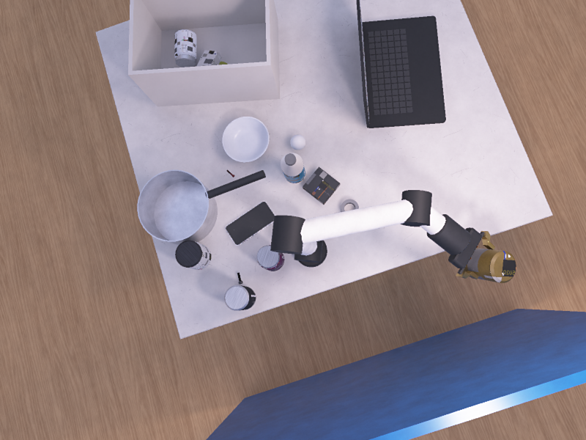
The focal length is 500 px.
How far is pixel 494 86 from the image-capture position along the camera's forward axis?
4.761 ft

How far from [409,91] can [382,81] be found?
85 mm

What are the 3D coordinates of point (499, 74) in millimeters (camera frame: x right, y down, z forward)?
(864, -609, 2083)

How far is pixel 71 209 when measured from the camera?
84.63 inches

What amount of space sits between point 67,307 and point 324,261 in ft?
4.13

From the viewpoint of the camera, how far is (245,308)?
1328mm

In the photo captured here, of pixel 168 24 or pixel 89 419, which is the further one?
pixel 89 419

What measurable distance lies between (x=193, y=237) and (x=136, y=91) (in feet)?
1.72

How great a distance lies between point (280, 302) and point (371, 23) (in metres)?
0.88

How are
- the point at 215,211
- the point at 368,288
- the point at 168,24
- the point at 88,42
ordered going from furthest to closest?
the point at 88,42, the point at 368,288, the point at 168,24, the point at 215,211

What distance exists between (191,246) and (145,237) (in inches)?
33.02

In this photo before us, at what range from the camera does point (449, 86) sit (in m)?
1.46

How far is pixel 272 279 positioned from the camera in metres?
1.42

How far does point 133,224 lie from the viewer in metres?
2.12

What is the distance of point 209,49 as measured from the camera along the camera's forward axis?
1544mm

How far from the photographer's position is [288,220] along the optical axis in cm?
105.8

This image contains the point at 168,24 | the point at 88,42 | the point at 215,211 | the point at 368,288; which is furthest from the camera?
the point at 88,42

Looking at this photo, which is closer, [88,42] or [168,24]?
[168,24]

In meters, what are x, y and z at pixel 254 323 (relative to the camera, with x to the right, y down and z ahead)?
(-0.155, 0.418, 2.006)

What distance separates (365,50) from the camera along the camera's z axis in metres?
1.49

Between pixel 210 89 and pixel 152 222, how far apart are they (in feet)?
1.38

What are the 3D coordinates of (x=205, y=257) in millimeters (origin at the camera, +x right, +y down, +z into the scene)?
(-242, 102, 1375)
